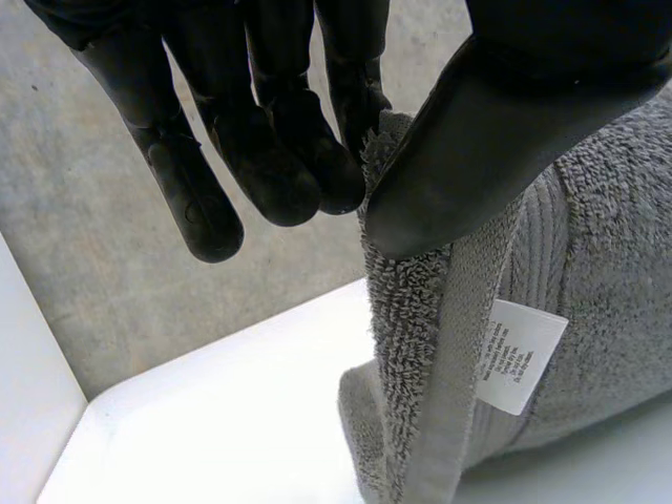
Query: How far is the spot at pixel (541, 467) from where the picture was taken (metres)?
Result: 0.266 m
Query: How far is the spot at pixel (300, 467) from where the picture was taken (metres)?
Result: 0.340 m
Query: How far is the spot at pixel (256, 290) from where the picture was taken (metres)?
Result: 0.744 m
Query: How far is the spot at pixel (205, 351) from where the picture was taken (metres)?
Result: 0.689 m
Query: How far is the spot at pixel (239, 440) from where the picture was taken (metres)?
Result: 0.405 m
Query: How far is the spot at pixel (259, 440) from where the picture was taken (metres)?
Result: 0.394 m
